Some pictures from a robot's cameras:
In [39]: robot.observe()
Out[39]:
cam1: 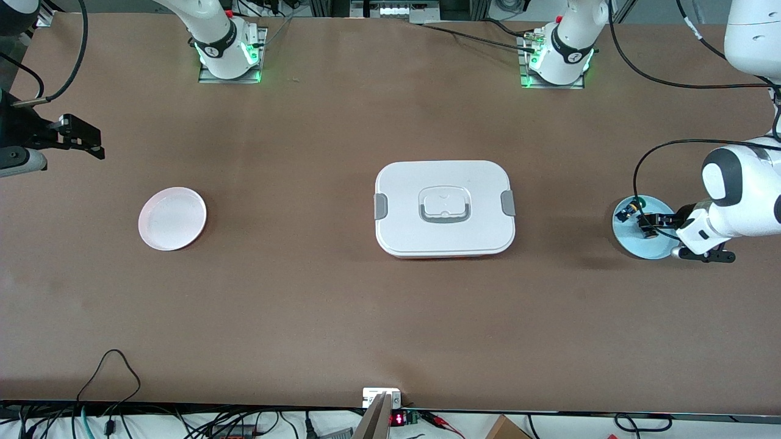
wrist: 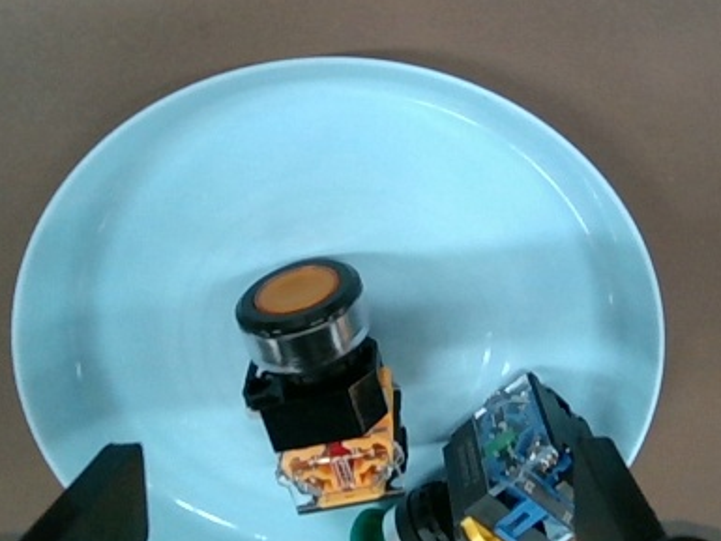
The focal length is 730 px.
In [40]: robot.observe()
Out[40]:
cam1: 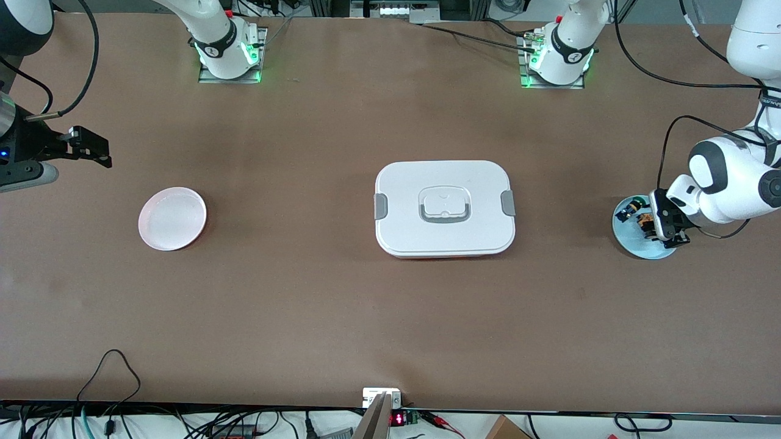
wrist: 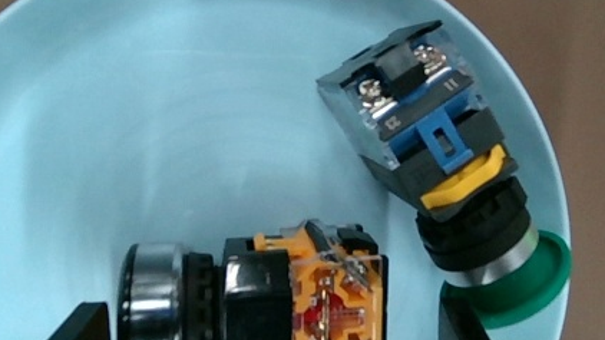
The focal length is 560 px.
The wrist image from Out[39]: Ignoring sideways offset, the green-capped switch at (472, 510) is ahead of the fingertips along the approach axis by 4 cm.
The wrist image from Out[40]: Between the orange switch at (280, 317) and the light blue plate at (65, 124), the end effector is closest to the orange switch.
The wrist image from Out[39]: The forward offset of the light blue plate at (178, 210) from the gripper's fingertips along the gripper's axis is 5 cm.
